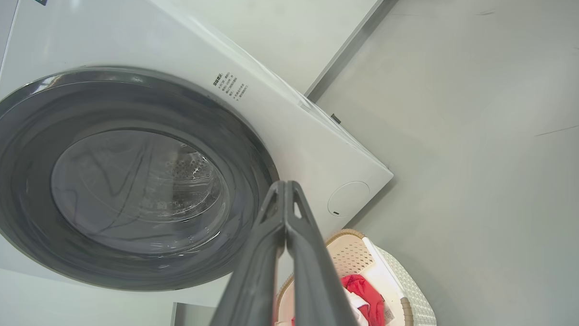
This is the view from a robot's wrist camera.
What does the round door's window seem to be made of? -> Clear glass or plastic
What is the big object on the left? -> A white front-loading washing machine
Determine whether the surface at (x=384, y=123) is positioned farther from the camera than the red cloth at (x=367, y=297). -> yes
I wonder if the machine at (x=295, y=130) is further away from the camera than the surface at (x=473, y=51). -> no
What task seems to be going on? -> A robot or hand-held gripper seems to be doing the laundry.
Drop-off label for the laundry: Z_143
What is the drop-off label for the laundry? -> The drop-off label for the laundry is Z_143.
